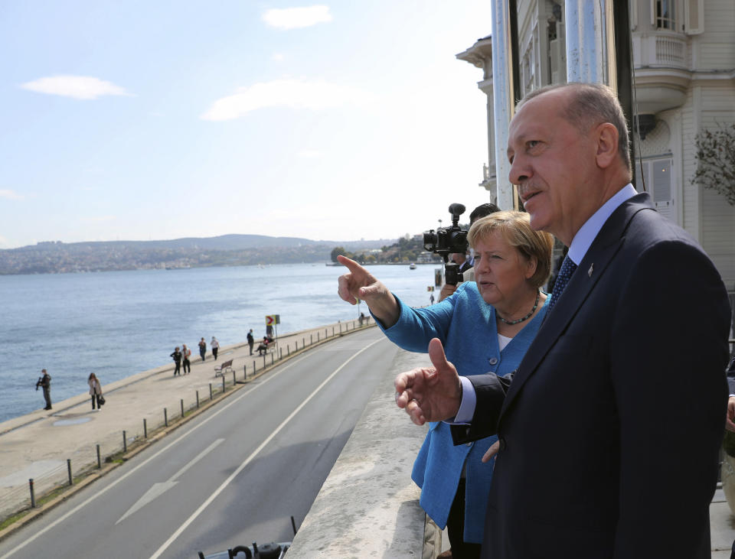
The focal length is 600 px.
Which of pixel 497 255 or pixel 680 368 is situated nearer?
pixel 680 368

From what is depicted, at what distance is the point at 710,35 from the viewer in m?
16.0

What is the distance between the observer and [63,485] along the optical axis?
21172mm

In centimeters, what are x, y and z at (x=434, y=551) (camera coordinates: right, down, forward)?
(31, 127, 282)

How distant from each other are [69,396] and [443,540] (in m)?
61.5

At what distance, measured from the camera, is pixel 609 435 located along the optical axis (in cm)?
135

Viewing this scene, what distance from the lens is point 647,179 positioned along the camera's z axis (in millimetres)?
17078

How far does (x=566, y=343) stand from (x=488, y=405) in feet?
2.15

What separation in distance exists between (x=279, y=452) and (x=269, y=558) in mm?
19279

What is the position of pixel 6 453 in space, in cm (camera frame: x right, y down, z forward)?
(-1615, 781, 2697)

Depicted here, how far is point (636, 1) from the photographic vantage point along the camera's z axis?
15.1 meters

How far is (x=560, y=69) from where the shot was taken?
57.4ft

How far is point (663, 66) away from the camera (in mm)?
15391

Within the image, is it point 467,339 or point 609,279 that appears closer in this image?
point 609,279

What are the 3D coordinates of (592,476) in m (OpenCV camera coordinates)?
(0.52, 0.46, 1.39)

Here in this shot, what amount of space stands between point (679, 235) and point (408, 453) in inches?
110

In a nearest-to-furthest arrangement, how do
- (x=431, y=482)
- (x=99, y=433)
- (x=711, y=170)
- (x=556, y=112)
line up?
(x=556, y=112) → (x=431, y=482) → (x=711, y=170) → (x=99, y=433)

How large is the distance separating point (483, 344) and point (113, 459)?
24.4 m

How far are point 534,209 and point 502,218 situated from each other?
1.08m

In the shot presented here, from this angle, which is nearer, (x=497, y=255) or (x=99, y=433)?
(x=497, y=255)

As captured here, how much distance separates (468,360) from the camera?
8.83ft

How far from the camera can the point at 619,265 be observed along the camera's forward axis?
1.33 meters

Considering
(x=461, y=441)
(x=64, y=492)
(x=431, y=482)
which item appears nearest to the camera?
(x=461, y=441)
